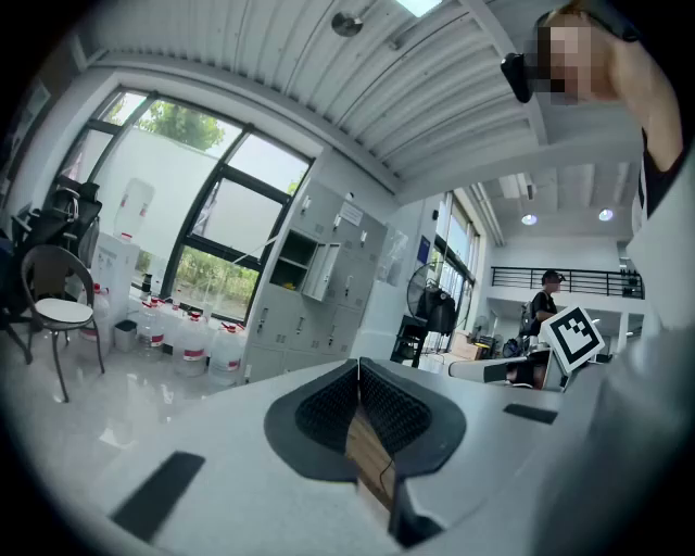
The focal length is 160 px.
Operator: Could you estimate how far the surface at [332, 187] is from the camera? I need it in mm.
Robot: 1753
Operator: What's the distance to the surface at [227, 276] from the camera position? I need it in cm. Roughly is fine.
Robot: 153
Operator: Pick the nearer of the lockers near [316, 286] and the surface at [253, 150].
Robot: lockers near [316, 286]
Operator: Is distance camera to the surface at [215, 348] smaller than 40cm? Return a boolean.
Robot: False
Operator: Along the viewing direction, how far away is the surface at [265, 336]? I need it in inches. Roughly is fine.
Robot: 42
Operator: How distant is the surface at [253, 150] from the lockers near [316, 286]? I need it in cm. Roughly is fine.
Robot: 190
